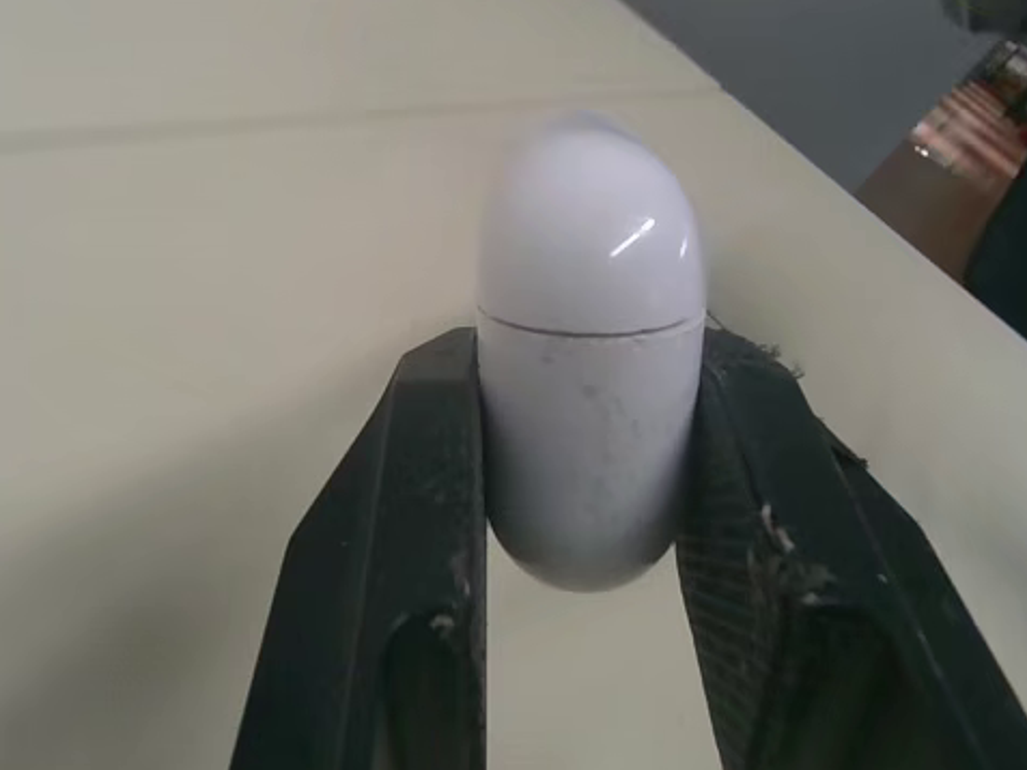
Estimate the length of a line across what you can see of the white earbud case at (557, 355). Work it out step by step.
True size ≈ 2.0 cm
Edge pixels: (479, 355), (700, 355)
Size in pixels = 700 - 479 = 221 px
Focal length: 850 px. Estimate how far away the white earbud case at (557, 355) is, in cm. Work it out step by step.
Depth = focal length × true size / size in pixels = 850 × 2.0 / 221 = 7.7 cm
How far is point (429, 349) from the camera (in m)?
0.083
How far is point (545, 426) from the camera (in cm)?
7.3
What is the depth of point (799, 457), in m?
0.066
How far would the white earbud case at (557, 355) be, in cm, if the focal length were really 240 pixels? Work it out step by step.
Depth = focal length × true size / size in pixels = 240 × 2.0 / 221 = 2.2 cm
